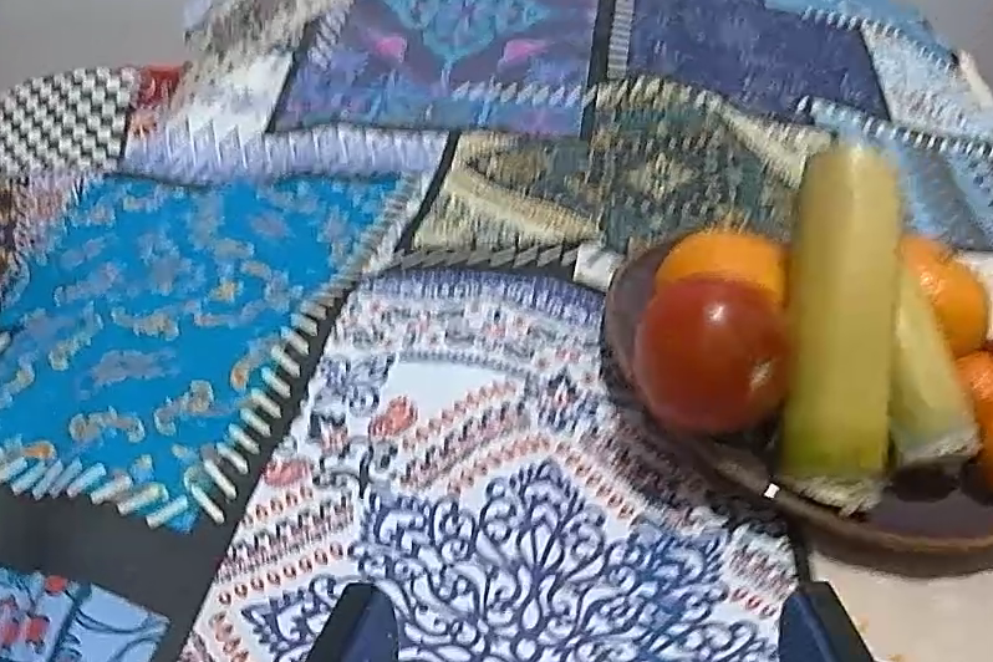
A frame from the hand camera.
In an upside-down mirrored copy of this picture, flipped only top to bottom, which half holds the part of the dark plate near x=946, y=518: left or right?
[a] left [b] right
b
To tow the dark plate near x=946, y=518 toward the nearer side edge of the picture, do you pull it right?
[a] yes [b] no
a
